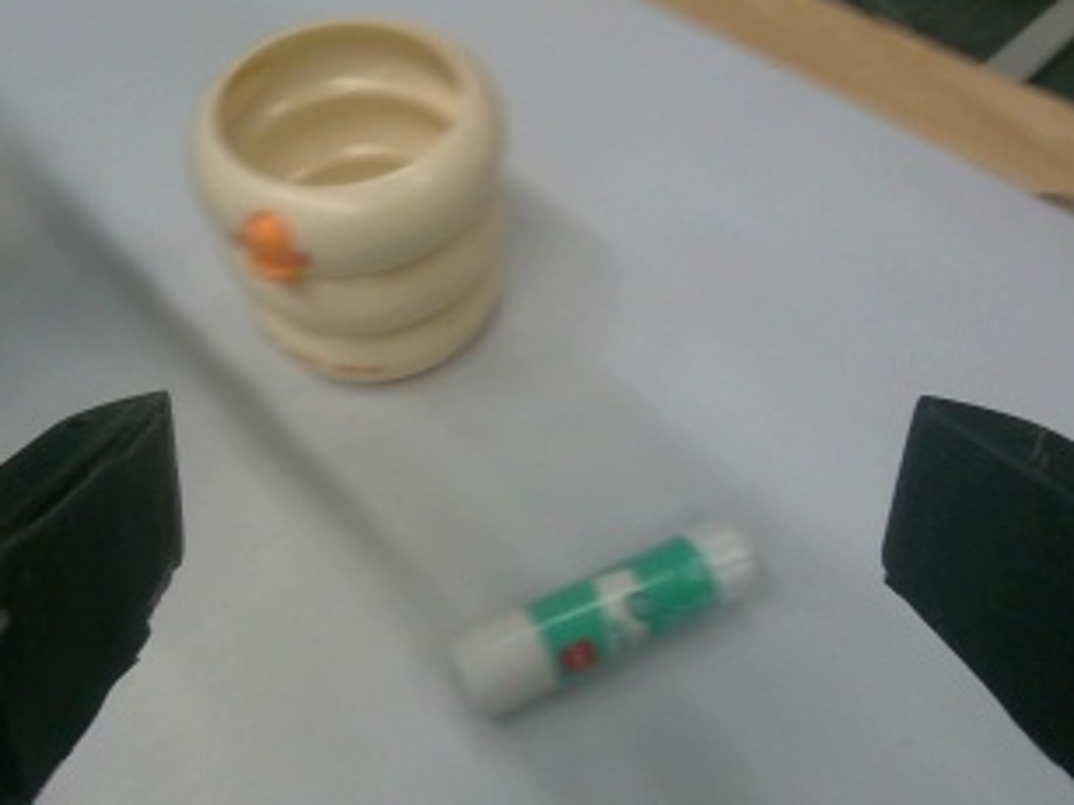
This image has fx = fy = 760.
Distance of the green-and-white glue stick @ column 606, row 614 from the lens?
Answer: I'd say 22.5 cm.
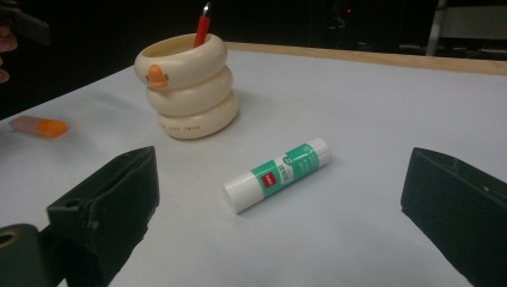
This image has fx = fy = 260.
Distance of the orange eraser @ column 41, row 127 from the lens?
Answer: I'd say 37.8 cm.
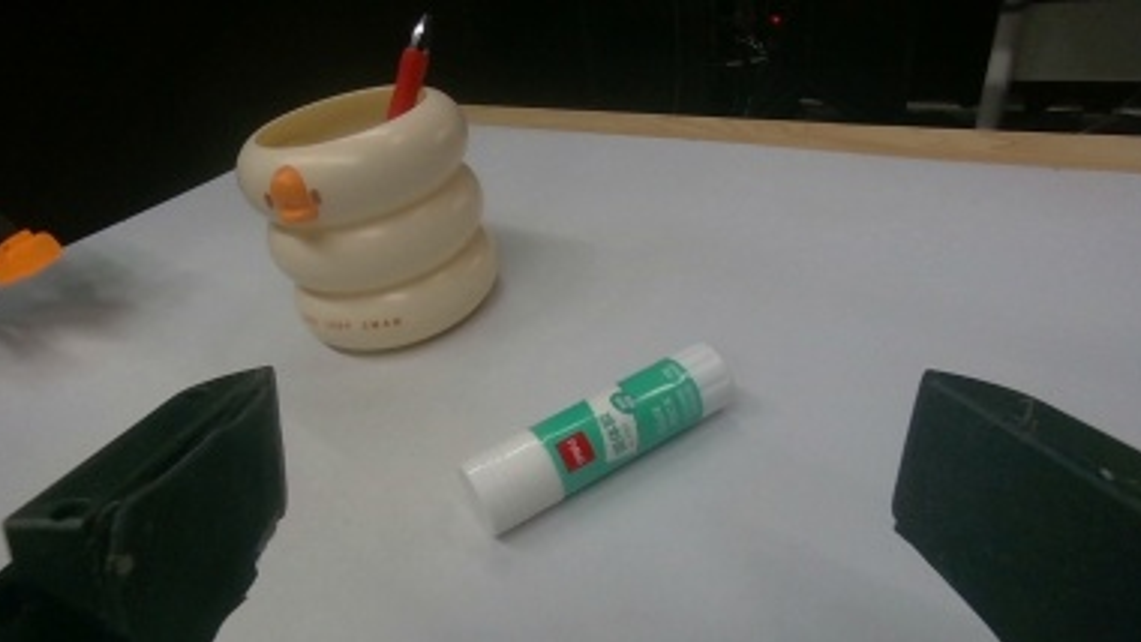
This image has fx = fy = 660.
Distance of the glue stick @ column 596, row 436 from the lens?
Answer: I'd say 20.8 cm.
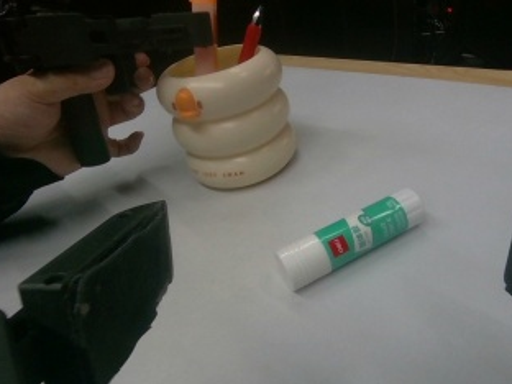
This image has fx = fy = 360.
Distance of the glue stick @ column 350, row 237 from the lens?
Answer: I'd say 20.9 cm.
